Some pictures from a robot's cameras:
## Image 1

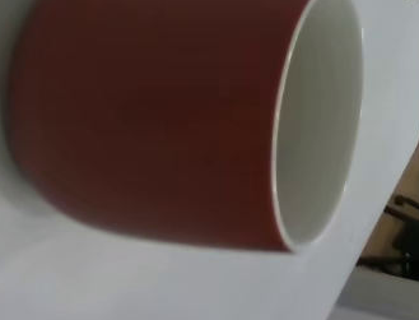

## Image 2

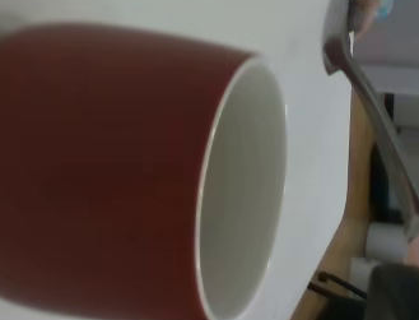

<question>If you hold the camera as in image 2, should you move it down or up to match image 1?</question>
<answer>Down</answer>
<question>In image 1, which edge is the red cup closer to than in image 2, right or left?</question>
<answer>Right</answer>
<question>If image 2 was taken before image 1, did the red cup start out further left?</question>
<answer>Yes</answer>
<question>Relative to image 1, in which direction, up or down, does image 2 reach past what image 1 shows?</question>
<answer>Up</answer>
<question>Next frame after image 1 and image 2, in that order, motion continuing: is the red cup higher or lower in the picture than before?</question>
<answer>Lower</answer>
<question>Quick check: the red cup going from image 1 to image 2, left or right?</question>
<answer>Left</answer>
